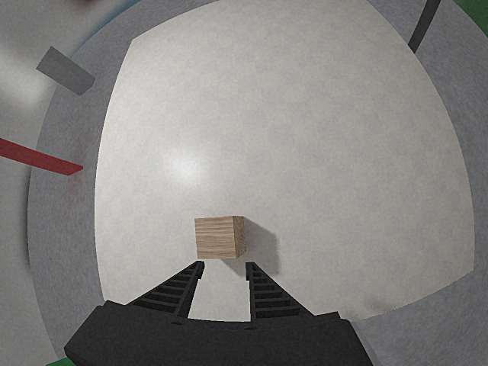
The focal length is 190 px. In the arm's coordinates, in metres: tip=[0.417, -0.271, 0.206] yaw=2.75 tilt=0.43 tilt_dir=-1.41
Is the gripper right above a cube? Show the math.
Cube: at (220, 237)
Going straight down, the gripper lands at: (254, 244)
Error right in the picture ≈ -0.032 m
Error up in the picture ≈ 0.014 m
Picture right, in the arm's axes = (cos(yaw), sin(yaw)) = (cos(2.75), sin(2.75)) = (-0.924, 0.382)
Picture up, in the arm's axes = (-sin(yaw), cos(yaw)) = (-0.382, -0.924)
Move = error right · picture right + error up · picture up = -0.032 · (-0.924, 0.382) + 0.014 · (-0.382, -0.924) = (0.024, -0.025) m
New position = tip + move = (0.417, -0.271) + (0.024, -0.025) = (0.441, -0.296) m
Distance to move = √(0.024² + (-0.025)²) = 0.035 m
Lined up (within 0.02 m)? 0.035 ≥ 0.02, so no
